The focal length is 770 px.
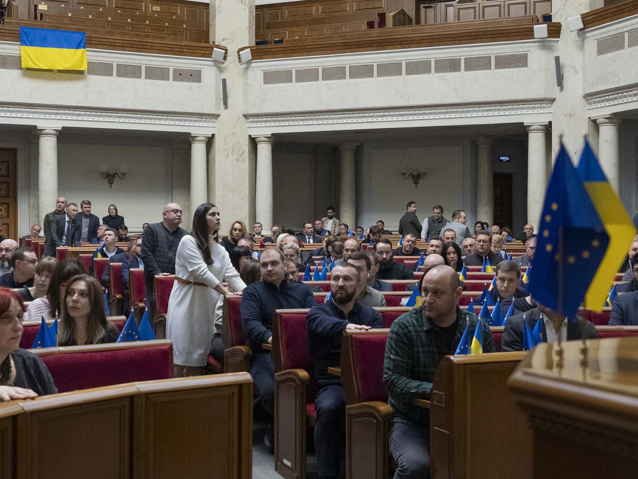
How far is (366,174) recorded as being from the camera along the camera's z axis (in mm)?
18309

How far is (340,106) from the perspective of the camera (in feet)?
51.2

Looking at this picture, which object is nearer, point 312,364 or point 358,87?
point 312,364

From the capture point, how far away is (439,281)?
3441 mm

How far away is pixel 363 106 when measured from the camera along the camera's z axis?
1548 cm

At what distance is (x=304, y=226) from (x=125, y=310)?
9.33 meters

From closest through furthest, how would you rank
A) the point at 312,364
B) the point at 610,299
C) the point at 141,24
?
1. the point at 312,364
2. the point at 610,299
3. the point at 141,24

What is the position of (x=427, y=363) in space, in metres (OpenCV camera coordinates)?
(0.49, 0.56, 3.50)

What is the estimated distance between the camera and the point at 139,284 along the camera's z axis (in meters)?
7.87

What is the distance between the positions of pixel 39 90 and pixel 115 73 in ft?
4.95

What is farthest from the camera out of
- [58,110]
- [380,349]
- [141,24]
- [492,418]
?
[141,24]

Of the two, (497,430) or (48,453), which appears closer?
(48,453)

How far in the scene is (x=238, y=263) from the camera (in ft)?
24.3

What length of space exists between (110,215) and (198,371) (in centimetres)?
994

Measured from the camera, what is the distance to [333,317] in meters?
4.24

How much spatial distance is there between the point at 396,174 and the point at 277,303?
527 inches

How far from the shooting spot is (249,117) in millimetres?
16177

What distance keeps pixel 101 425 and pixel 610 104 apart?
13.1 m

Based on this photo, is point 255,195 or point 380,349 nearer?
point 380,349

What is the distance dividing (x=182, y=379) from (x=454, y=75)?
13336 millimetres

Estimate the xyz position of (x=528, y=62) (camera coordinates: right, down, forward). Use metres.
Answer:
(3.93, -3.32, 14.57)

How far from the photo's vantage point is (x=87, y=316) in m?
3.66

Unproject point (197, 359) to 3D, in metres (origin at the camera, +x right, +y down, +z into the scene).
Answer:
(-0.84, 0.82, 5.28)
